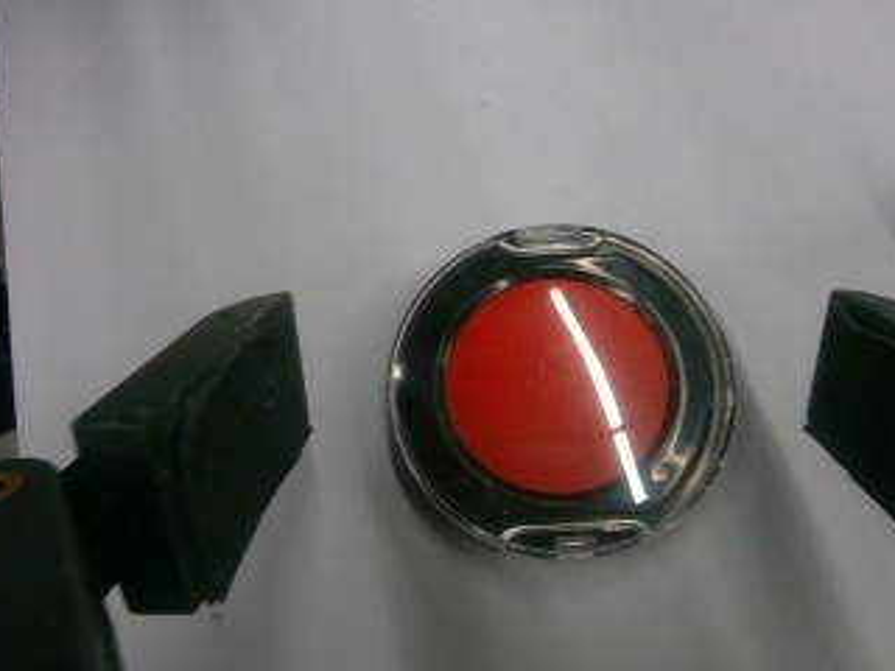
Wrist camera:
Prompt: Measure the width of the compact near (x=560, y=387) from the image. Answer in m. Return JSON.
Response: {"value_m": 0.061}

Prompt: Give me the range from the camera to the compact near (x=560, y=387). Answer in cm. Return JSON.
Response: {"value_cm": 10.9}

